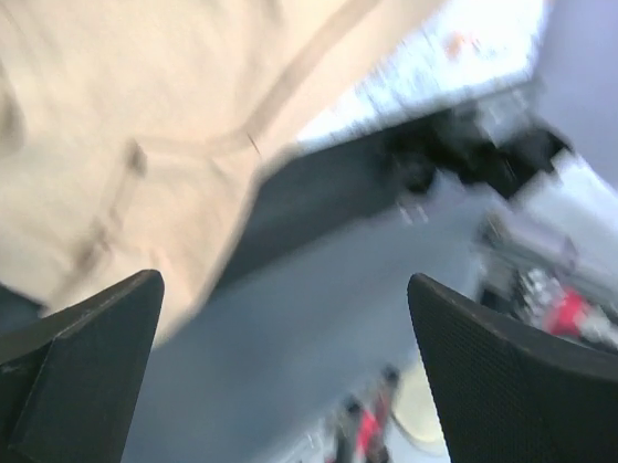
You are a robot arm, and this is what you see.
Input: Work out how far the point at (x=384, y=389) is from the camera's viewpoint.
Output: 89.8 cm
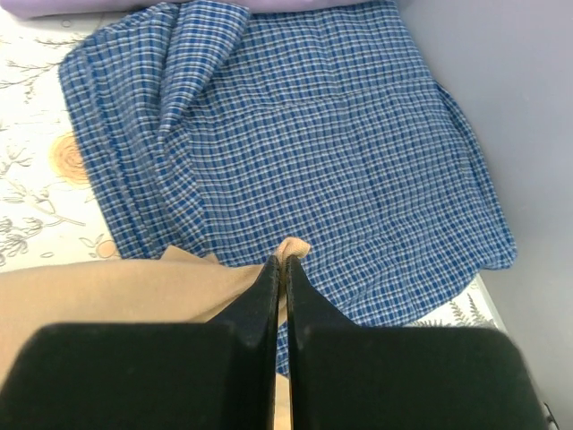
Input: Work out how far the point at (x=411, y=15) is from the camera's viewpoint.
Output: 30.3 cm
